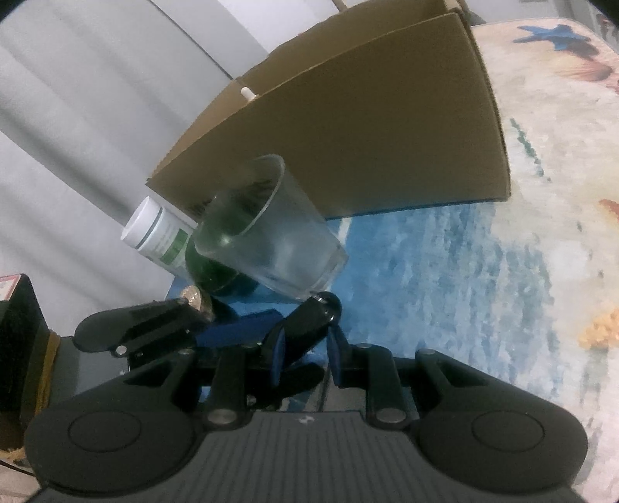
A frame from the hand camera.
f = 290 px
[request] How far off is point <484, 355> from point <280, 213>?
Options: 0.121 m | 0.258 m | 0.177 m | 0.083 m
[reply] 0.121 m
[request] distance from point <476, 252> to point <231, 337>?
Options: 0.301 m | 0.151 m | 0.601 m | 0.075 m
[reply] 0.151 m
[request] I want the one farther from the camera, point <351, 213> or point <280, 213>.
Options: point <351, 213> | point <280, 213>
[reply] point <351, 213>
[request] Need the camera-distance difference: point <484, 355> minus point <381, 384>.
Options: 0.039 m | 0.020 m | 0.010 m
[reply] 0.039 m
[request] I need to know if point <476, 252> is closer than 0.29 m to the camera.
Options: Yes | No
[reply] Yes
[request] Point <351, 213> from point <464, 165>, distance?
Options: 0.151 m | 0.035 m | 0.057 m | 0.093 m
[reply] 0.093 m
